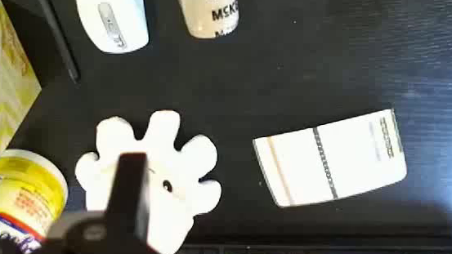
At its longest, the striped white card measures roughly fifteen centimetres.
The camera depth at the striped white card is sixty-five centimetres.
